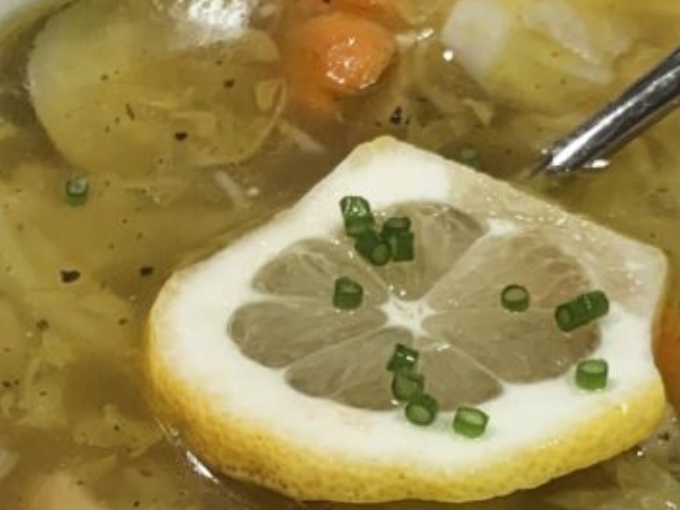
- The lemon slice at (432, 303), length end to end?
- Around 54 millimetres, longest side.
